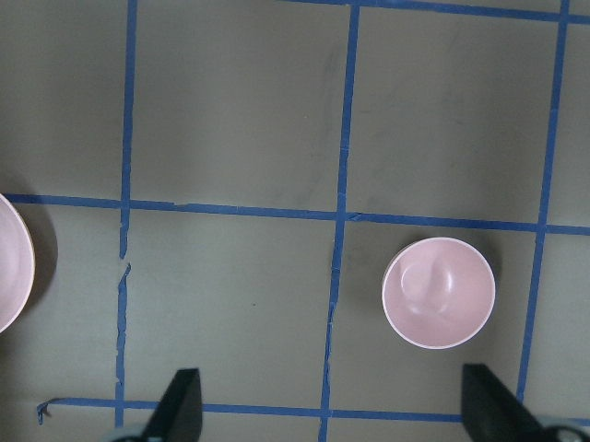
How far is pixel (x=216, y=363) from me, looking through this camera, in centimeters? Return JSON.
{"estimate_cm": 50}

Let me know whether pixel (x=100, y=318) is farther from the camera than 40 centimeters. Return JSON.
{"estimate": true}

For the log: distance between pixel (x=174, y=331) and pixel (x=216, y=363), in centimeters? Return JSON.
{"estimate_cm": 6}

